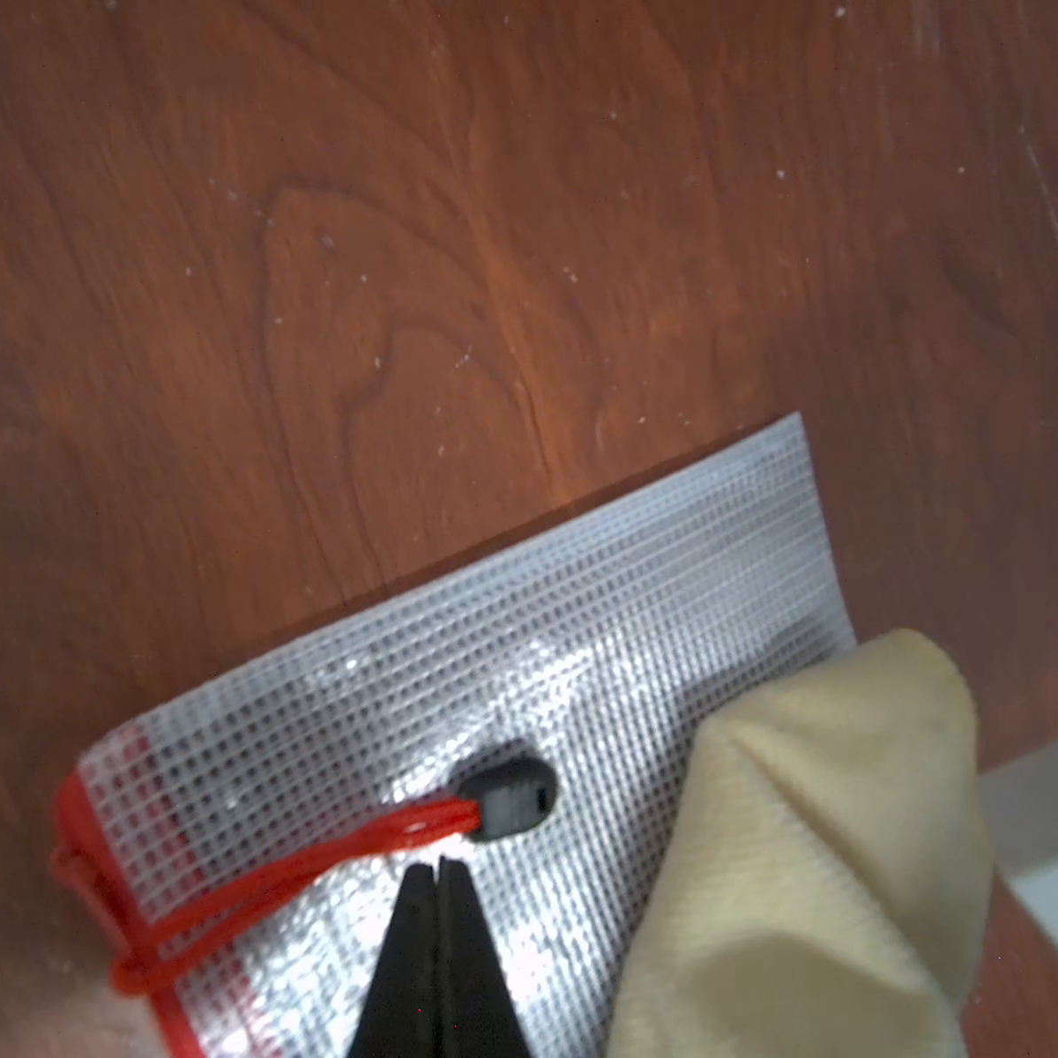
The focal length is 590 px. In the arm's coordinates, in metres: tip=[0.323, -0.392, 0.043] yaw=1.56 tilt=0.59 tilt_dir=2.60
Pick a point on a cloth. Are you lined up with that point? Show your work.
Cloth: at (798, 868)
Spot straight below the gripper: (406, 808)
Gap right in the picture ≈ 0.074 m
Gap up in the picture ≈ -0.011 m
Picture right, in the arm's axes = (cos(yaw), sin(yaw)) = (cos(1.56), sin(1.56)) = (0.011, 1.000)
Picture up, in the arm's axes = (-sin(yaw), cos(yaw)) = (-1.000, 0.011)
Move = gap right × picture right + gap up × picture up = 0.074 × (0.011, 1.000) + (-0.011) × (-1.000, 0.011) = (0.012, 0.074) m
New position = tip + move = (0.323, -0.392) + (0.012, 0.074) = (0.335, -0.318) m
Length of the move = √(0.012² + 0.074²) = 0.075 m
Lined up (within 0.02 m)? 0.075 ≥ 0.02, so no
